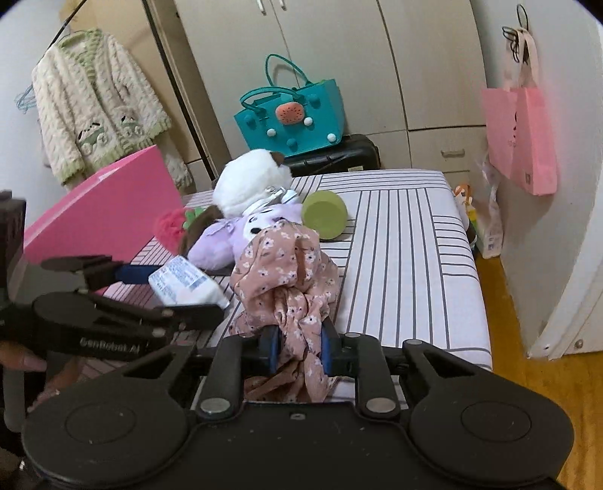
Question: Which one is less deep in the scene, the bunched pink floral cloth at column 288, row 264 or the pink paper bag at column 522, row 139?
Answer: bunched pink floral cloth

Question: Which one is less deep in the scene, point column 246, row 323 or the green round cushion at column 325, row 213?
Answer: point column 246, row 323

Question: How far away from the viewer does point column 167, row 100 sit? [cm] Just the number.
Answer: 101.5

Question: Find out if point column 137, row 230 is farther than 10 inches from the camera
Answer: Yes

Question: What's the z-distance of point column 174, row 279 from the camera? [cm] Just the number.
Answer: 21.4

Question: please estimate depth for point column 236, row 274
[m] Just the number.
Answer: 0.137

